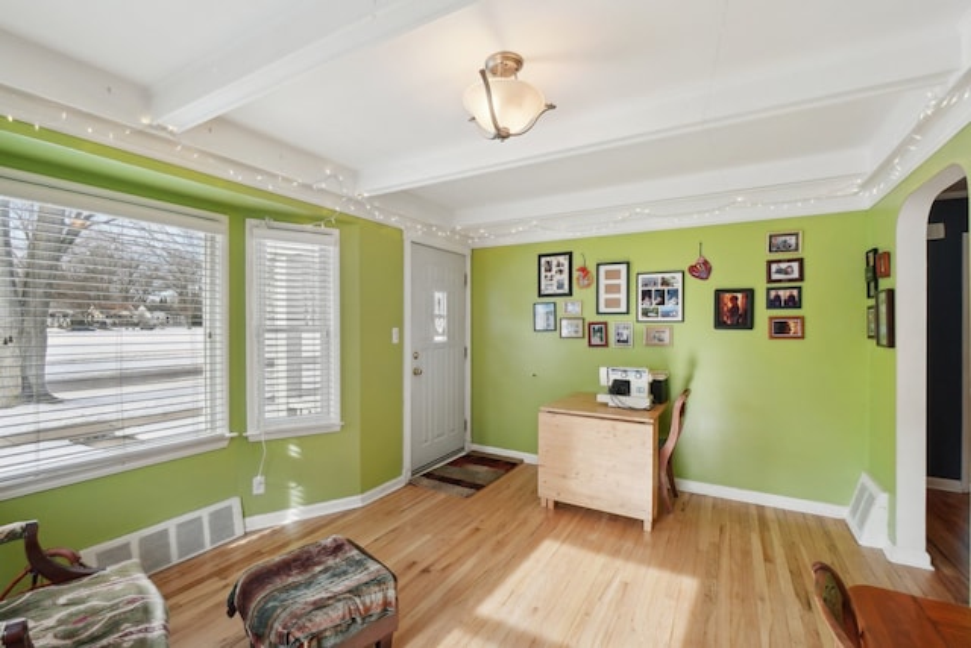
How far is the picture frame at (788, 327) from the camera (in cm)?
315.8
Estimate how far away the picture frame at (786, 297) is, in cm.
317.0
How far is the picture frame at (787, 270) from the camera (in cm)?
316.6
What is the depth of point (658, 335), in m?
3.59
